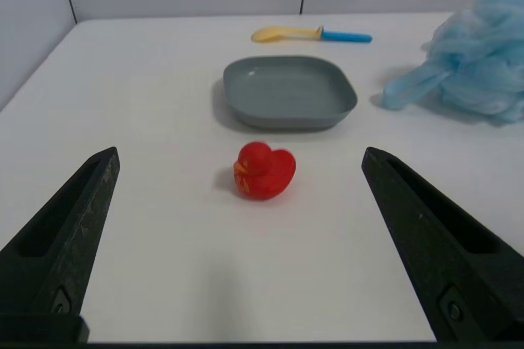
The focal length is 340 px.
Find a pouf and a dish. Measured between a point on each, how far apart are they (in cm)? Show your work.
Pouf: at (483, 70), depth ≈ 30.5 cm
Dish: at (289, 90), depth ≈ 38.0 cm
Difference across the image ≈ 16.3 cm
Depth difference = 38.0 - 30.5 = 7.5 cm
Total distance = sqrt(difference across the image^2 + depth difference^2) = sqrt(16.3^2 + 7.5^2) = 17.9 cm
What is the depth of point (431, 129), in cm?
32.9
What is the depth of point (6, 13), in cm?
39.6
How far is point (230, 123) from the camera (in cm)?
34.4
